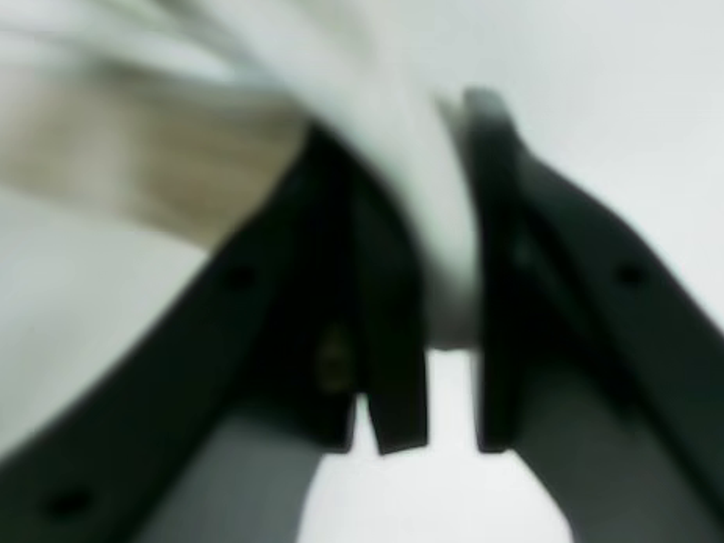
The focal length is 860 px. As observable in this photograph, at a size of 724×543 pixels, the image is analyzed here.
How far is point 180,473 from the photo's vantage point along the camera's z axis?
65mm

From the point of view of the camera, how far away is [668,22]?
26.8 centimetres

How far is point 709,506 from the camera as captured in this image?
2.27 inches

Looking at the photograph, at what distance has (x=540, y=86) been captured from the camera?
0.831 feet

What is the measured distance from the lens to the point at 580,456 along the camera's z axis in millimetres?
83

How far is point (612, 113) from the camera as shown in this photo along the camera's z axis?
263 millimetres

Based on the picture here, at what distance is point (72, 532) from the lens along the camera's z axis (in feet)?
0.195

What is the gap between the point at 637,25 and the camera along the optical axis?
264mm
